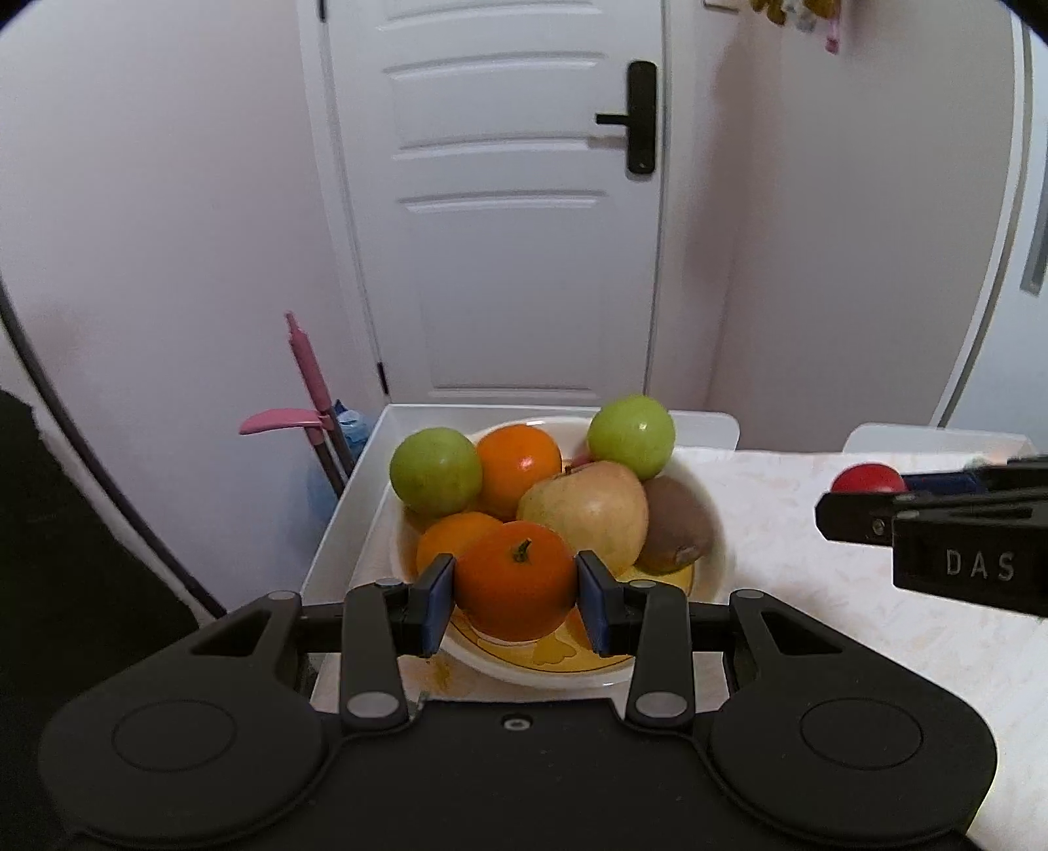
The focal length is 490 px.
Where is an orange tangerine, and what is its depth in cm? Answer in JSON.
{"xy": [517, 580], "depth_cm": 13.0}
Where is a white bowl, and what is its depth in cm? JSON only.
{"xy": [717, 537], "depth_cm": 26.8}
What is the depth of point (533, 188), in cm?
101.3
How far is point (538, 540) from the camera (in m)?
0.140
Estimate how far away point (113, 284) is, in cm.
47.0
